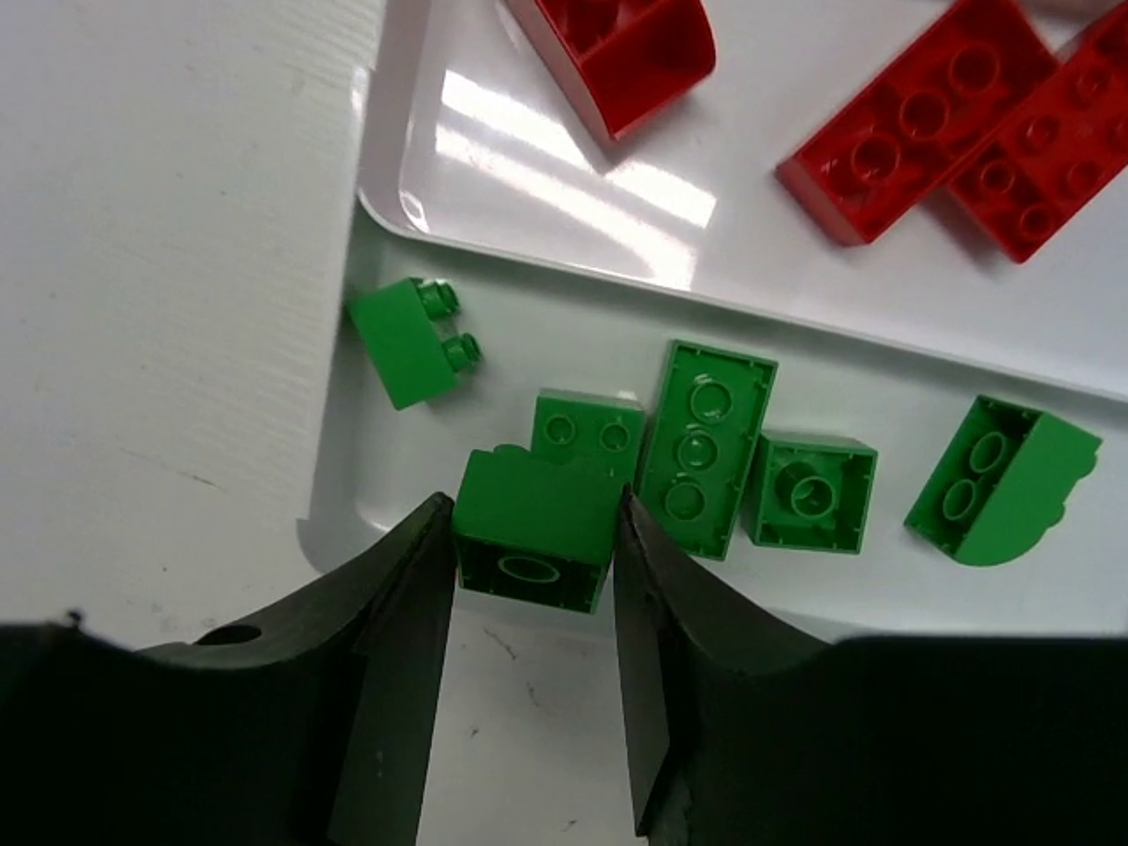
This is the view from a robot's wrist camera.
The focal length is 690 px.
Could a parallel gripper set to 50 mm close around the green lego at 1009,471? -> yep
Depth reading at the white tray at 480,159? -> 203 mm
